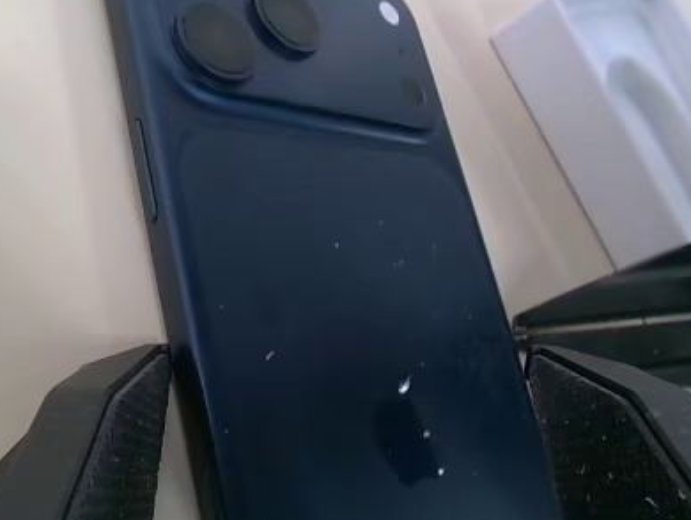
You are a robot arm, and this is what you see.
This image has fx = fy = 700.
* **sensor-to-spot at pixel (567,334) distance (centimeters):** 15
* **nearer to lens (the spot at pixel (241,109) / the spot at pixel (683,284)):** spot at pixel (241,109)
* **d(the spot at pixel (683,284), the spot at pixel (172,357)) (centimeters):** 11
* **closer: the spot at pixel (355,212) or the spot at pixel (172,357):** spot at pixel (172,357)
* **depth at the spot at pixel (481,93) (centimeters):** 20
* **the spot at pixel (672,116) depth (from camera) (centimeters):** 25
